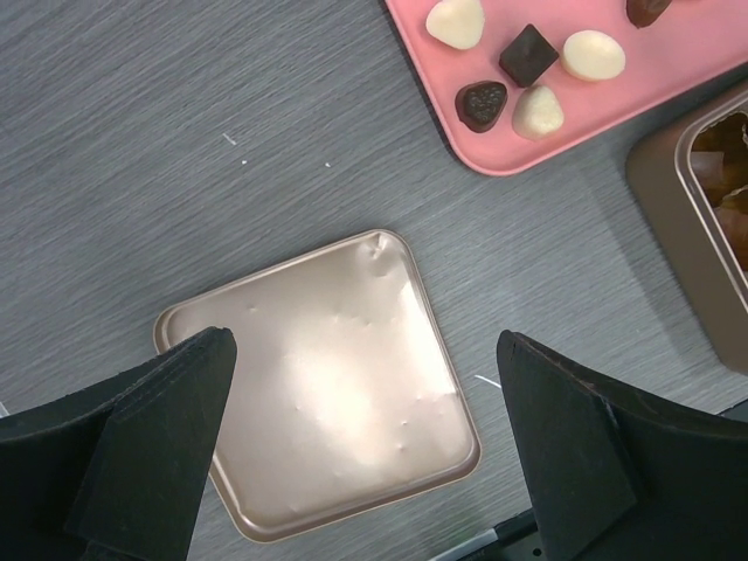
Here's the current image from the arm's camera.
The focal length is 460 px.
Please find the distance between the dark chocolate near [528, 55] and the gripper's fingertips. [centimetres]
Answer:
22.3
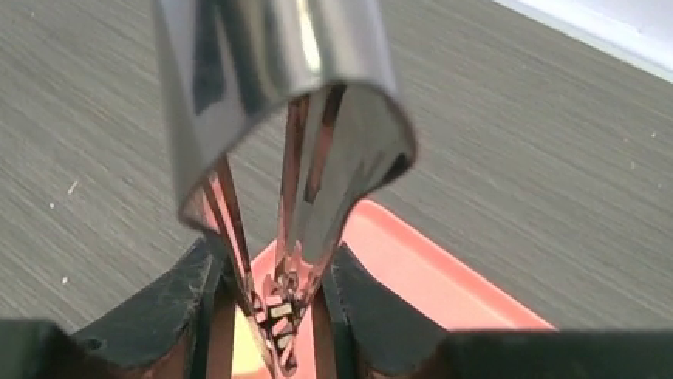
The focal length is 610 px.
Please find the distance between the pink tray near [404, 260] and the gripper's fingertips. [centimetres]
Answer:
23.1
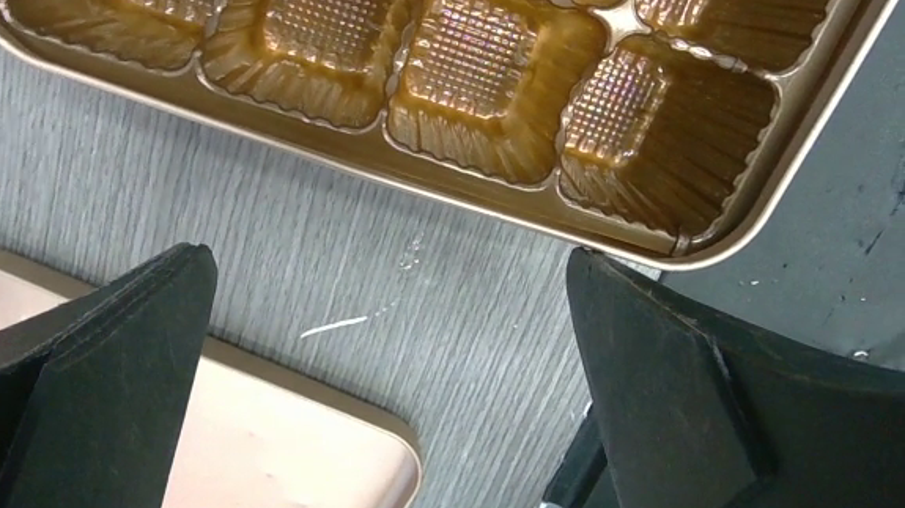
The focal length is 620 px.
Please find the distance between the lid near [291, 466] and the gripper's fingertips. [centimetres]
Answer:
12.7
